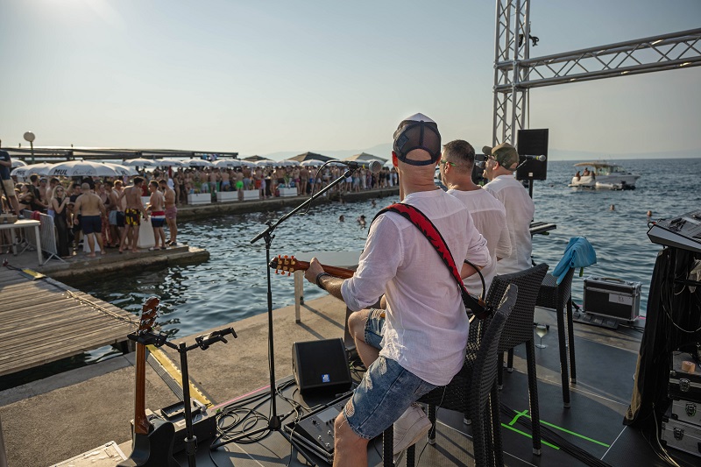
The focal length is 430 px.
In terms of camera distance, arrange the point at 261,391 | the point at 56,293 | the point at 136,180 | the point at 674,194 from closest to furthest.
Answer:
the point at 261,391, the point at 56,293, the point at 136,180, the point at 674,194

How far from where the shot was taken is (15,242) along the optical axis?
446 inches

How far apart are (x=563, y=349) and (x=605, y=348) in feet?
4.87

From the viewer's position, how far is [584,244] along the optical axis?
4023 millimetres

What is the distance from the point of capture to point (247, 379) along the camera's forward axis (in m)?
4.10

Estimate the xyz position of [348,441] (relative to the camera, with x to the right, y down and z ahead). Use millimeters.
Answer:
(-10, 939, 1943)

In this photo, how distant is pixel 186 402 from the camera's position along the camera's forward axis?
2330 millimetres

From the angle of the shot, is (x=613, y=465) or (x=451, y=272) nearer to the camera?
(x=451, y=272)

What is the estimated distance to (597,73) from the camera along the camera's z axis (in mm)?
9430

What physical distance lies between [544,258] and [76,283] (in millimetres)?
13255

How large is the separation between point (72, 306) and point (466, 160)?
6.65 metres

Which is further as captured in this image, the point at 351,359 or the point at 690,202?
the point at 690,202

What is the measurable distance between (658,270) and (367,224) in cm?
1830

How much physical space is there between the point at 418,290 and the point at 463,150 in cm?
158

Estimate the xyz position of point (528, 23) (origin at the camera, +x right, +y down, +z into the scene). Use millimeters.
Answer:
(3908, -4609, 9414)

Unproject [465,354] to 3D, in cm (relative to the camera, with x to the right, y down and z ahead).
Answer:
(56, 58, 208)

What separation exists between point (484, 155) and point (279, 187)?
2305 centimetres

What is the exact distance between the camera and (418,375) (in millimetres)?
1849

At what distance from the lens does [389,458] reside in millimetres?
2082

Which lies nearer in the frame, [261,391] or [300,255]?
[261,391]

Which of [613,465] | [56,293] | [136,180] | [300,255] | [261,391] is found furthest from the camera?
[136,180]

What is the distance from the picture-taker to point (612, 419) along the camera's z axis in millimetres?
3268

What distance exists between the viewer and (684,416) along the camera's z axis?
9.39 ft
